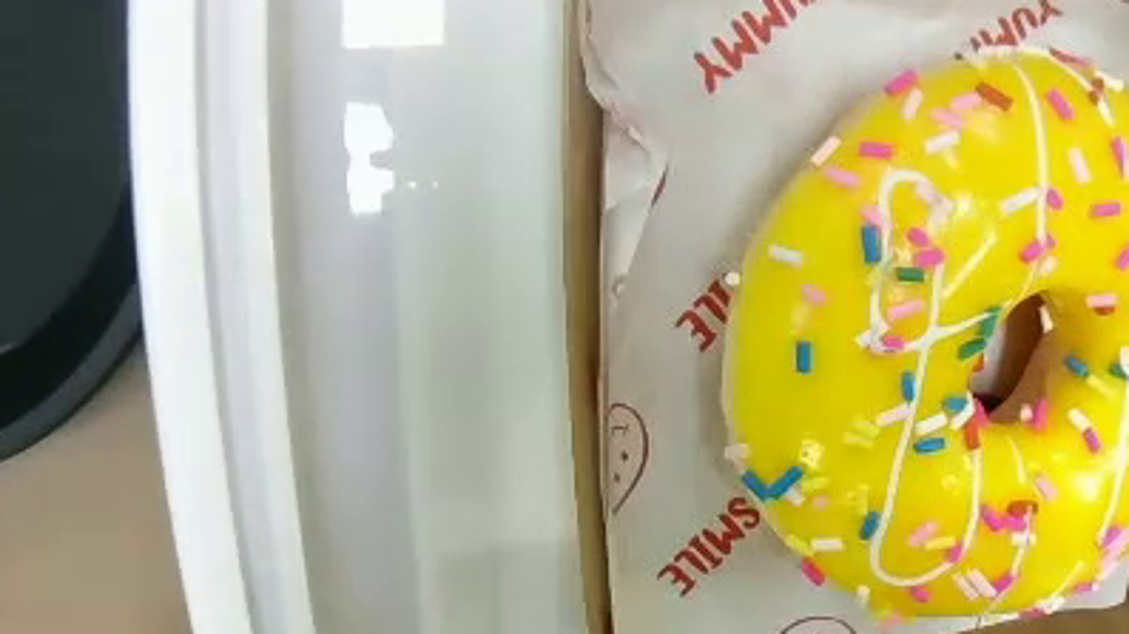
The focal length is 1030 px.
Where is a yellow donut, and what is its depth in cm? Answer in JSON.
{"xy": [985, 186], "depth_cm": 13.3}
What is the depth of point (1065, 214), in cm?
13.7
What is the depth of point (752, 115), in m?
0.156
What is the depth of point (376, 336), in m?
0.153
